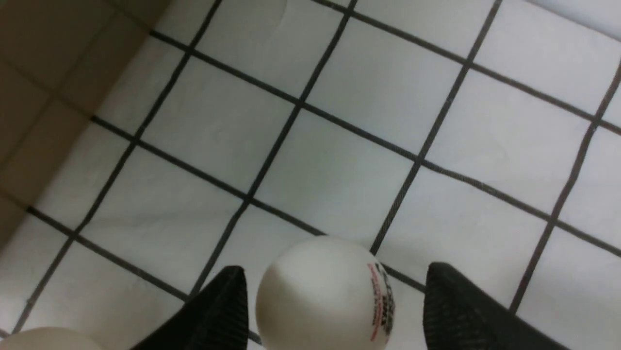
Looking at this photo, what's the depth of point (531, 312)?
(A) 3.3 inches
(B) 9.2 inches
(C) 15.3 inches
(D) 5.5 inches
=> D
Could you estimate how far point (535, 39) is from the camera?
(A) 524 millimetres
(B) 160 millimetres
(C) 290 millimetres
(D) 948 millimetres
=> B
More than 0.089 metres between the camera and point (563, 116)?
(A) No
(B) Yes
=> B
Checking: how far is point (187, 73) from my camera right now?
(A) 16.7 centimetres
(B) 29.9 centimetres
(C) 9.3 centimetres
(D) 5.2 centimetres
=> A
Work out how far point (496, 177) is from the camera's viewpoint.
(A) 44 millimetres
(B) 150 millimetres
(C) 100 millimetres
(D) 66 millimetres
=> B
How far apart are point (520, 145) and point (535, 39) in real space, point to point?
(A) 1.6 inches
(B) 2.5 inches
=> A
